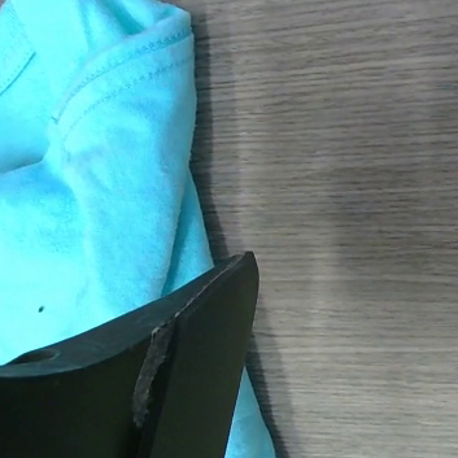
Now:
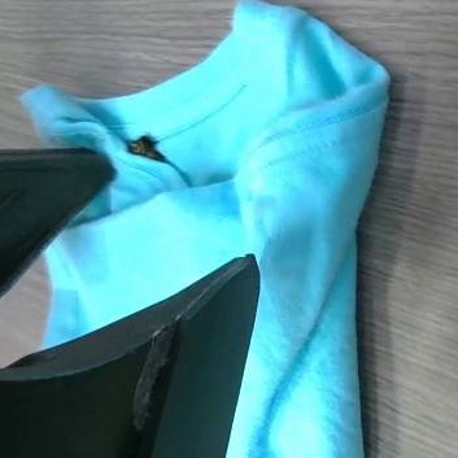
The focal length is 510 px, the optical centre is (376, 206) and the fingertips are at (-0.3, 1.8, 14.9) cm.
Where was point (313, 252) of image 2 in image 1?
[154, 186]
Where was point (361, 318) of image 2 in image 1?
[219, 256]
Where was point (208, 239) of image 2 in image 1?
[27, 223]
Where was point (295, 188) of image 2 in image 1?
[119, 128]
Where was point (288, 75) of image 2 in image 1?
[85, 27]
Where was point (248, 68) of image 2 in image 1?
[33, 34]
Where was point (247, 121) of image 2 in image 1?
[44, 93]
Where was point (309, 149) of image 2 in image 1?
[126, 85]
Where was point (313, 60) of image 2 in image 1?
[108, 10]
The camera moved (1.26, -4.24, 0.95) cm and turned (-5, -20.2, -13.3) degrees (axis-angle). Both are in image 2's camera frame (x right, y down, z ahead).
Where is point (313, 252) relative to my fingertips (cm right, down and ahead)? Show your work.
Same point in image 1: (154, 186)
Lens distortion: small
Without the rotation = (154, 186) rotated by (5, 20.2, 13.3) degrees = (358, 117)
Shift in y = 117 - 252 = -135 px
Pixels from centre = 117 - 206 = -89 px
Depth = (focal length * move down - pixels from centre * move ahead) / shift = (510 * (-4.24) - (-89) * 0.95) / (-135) = (-2162.4 - (-84.55)) / (-135) = -2077.85 / (-135) = 15.4 cm
Right of the camera = (x - centre x) * depth / focal length = (313 - 376) * 15.4 / 510 = -1.9 cm
Down from the camera = (y - centre y) * depth / focal length = (252 - 206) * 15.4 / 510 = 1.4 cm
Offset = (right, down, depth) - fingertips = (-1.9, 1.4, 15.4) - (-0.3, 1.8, 14.9) = (-1.6, -0.4, 0.5) cm
Would closing now pinch that exact spot? maybe
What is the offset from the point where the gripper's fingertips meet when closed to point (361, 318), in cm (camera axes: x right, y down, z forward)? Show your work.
Same point in image 1: (219, 256)
Lens distortion: small
Without the rotation = (219, 256) rotated by (5, 20.2, 13.3) degrees = (400, 195)
Shift in y = 195 - 318 = -123 px
Pixels from centre = 195 - 206 = -11 px
Depth = (focal length * move down - pixels from centre * move ahead) / shift = (510 * (-4.24) - (-11) * 0.95) / (-123) = (-2162.4 - (-10.45)) / (-123) = -2151.95 / (-123) = 17.5 cm
Right of the camera = (x - centre x) * depth / focal length = (361 - 376) * 17.5 / 510 = -0.5 cm
Down from the camera = (y - centre y) * depth / focal length = (318 - 206) * 17.5 / 510 = 3.8 cm
Offset = (right, down, depth) - fingertips = (-0.5, 3.8, 17.5) - (-0.3, 1.8, 14.9) = (-0.2, 2.0, 2.6) cm
Would closing now pinch that exact spot? no
